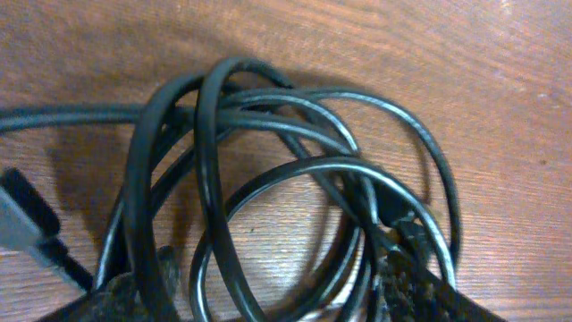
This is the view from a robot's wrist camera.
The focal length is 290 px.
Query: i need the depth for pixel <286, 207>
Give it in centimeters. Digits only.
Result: 12.7
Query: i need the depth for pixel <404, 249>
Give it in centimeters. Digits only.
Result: 12.9
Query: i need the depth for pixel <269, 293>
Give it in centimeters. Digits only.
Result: 12.3
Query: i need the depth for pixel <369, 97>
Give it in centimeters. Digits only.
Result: 13.8
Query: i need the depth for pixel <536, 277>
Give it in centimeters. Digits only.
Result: 19.2
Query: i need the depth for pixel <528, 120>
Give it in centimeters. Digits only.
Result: 19.6
